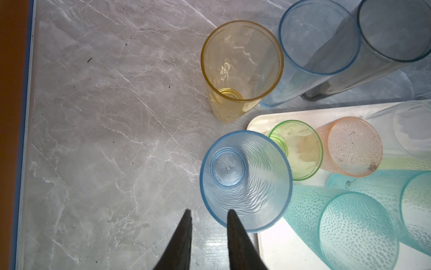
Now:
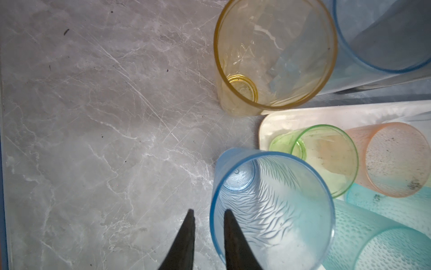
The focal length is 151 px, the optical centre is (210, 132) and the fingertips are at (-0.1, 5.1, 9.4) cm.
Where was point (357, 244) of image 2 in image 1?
[320, 209]
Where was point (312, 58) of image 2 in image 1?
[271, 68]
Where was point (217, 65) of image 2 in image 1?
[206, 79]
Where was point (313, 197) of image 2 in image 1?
[280, 172]
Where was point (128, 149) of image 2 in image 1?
[135, 152]
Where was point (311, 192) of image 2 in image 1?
[279, 167]
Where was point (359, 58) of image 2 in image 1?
[300, 66]
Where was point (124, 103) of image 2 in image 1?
[133, 114]
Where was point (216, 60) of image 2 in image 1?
[204, 75]
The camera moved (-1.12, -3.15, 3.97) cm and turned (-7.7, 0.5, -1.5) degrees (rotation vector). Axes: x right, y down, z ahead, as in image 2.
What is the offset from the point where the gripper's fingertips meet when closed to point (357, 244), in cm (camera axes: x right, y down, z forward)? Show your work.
In image 1: (320, 209)
Lens distortion: small
Corrected for the turn = (320, 209) rotated by (7.7, -0.5, 1.5) degrees = (310, 187)
Shift in y = 187 - 244 = -57 px
Pixels from centre = 187 - 132 = 55 px
Depth = (focal length * move down - pixels from centre * move ahead) / shift = (151 * (-3.15) - 55 * 3.97) / (-57) = (-475.65 - 218.35) / (-57) = -694 / (-57) = 12.2 cm
Right of the camera ~ 11.9 cm
Down from the camera ~ 8.5 cm
From the fingertips = (right, down, depth) - fingertips = (11.9, 8.5, 12.2) - (-0.1, 5.1, 9.4) = (12.0, 3.4, 2.8) cm
Between the fingers? no
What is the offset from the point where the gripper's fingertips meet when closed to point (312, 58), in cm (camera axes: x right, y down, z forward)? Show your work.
In image 1: (271, 68)
Lens distortion: small
Corrected for the turn = (271, 68) rotated by (7.7, -0.5, 1.5) degrees = (276, 45)
Shift in x = 276 - 312 = -36 px
Pixels from centre = 276 - 210 = 66 px
Depth = (focal length * move right - pixels from centre * move ahead) / shift = (151 * (-1.12) - 66 * 3.97) / (-36) = (-169.12 - 262.02) / (-36) = -431.14 / (-36) = 12.0 cm
Right of the camera ~ 8.1 cm
Down from the camera ~ -5.4 cm
From the fingertips = (right, down, depth) - fingertips = (8.1, -5.4, 12.0) - (-0.1, 5.1, 9.4) = (8.2, -10.5, 2.6) cm
Between the fingers? no
